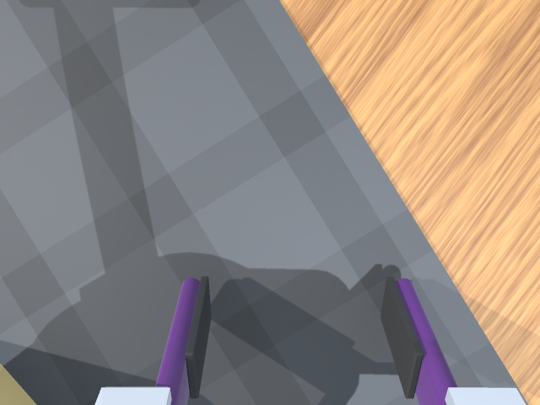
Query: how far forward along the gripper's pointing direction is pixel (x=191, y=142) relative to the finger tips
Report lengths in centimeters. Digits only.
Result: 3.1
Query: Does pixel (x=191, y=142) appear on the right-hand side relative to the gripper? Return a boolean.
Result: False
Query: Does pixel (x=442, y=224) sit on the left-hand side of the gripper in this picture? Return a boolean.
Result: False
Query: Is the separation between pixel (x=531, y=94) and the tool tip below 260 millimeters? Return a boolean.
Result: True
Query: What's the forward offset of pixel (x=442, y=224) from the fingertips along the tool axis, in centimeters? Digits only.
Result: 1.6
